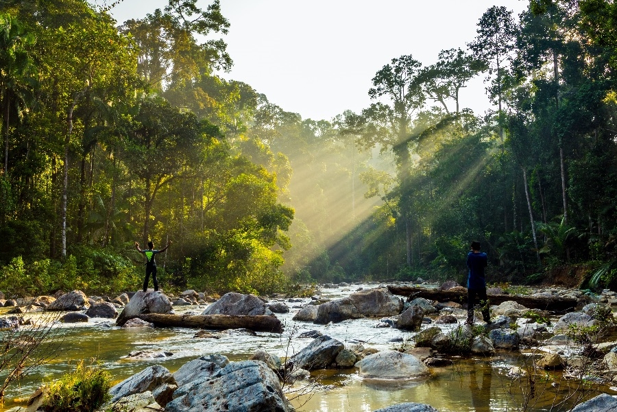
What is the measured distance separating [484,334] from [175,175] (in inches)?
867

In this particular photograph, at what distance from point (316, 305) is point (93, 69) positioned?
15.6m

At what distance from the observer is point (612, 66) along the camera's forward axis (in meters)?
16.9

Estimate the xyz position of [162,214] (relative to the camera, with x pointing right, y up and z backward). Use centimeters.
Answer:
(-920, -54, -3141)

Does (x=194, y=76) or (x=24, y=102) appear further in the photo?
(x=194, y=76)

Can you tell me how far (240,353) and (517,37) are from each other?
31552 millimetres

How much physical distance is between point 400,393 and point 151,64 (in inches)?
1413

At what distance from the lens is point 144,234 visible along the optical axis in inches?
1008

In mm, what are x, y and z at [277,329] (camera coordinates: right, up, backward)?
(-676, -2683, -10781)

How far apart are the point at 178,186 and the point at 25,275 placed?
543 inches

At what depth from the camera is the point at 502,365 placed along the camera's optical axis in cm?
660

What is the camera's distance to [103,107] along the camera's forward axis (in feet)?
77.5

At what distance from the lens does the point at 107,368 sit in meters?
6.81

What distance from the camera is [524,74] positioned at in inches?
1286

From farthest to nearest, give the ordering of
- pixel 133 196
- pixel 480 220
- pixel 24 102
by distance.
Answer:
pixel 480 220
pixel 133 196
pixel 24 102

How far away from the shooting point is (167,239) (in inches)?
1106

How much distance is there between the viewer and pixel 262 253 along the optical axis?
87.1 ft

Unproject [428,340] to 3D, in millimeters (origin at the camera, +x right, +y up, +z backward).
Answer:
(1949, -2183, -8102)

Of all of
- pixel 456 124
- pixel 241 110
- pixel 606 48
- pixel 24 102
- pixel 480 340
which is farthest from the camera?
pixel 241 110

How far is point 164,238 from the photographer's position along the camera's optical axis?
30.1 metres

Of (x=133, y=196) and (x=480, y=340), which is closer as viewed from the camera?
(x=480, y=340)

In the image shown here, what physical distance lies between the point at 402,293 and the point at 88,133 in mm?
16947

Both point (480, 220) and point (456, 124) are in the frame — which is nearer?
point (480, 220)
